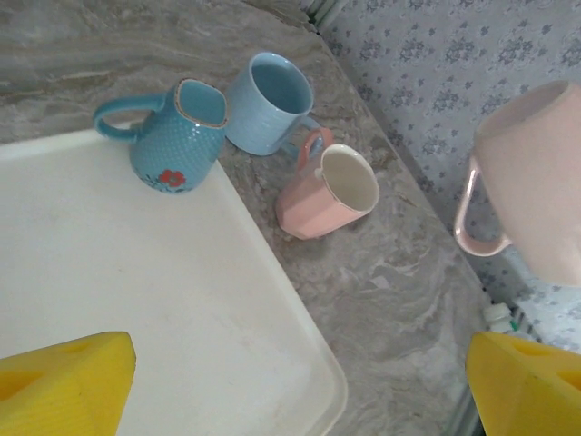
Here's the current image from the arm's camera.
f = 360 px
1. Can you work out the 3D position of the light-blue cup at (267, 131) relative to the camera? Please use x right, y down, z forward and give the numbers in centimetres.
(-3.3, -10.5, 42.9)
